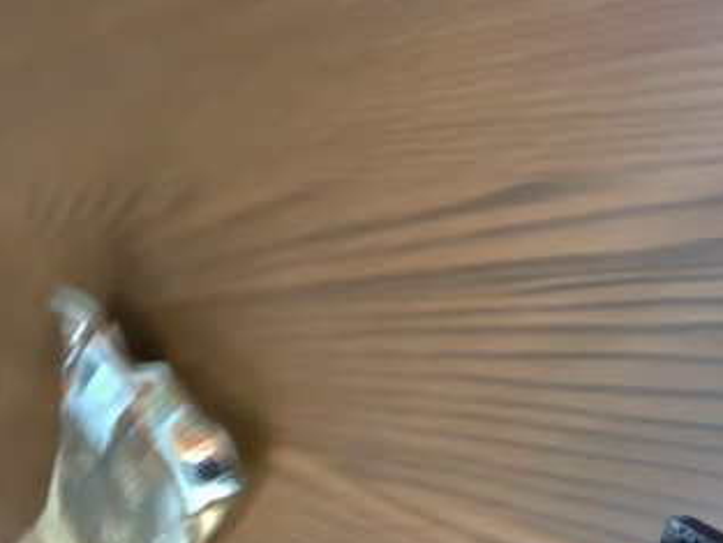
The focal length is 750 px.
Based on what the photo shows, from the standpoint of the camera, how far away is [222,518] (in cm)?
38.0

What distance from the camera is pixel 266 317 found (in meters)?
0.34

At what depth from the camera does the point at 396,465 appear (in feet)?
0.99

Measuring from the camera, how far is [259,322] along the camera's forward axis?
0.34 meters

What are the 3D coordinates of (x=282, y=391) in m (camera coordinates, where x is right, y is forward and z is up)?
(-0.037, 0.341, -0.055)

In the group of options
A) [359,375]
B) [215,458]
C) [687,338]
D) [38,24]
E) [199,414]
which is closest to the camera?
[687,338]

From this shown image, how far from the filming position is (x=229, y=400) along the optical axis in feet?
1.20

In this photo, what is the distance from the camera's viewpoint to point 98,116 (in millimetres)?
418

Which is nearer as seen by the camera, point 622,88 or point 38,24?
point 622,88

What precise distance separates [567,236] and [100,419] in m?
0.26

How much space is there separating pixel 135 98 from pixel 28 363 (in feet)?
0.76

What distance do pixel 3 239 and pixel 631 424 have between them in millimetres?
444

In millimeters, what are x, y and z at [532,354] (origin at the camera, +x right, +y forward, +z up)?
(56, 258, -28)

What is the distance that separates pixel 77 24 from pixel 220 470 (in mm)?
269

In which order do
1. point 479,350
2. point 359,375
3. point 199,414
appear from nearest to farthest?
point 479,350
point 359,375
point 199,414

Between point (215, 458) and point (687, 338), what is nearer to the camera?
point (687, 338)

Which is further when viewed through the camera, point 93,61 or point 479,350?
point 93,61

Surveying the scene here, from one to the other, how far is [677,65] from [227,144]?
0.20 metres

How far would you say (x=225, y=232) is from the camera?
35.5 centimetres

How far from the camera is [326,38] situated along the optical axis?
0.30 meters

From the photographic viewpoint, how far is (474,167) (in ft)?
0.87

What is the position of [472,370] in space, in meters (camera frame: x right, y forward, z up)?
(0.039, 0.274, -0.036)

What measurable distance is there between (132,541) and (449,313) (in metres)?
0.23
